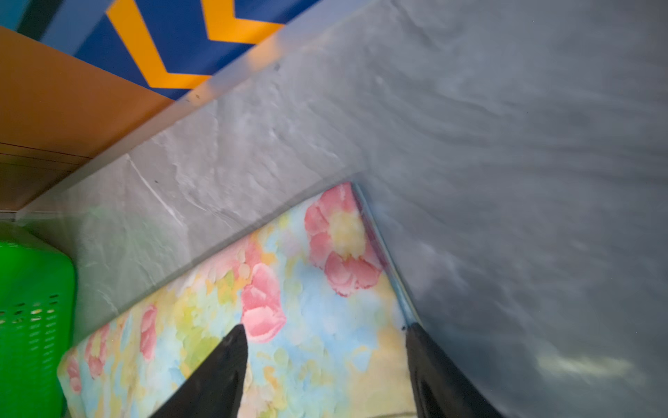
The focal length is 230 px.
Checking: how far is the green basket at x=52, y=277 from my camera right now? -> 25.3 cm
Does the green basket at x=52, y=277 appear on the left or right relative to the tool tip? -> Left
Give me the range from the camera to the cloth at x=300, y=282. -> 12.0 cm
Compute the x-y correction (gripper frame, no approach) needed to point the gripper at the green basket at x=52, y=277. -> 29.4 cm left, 9.5 cm down
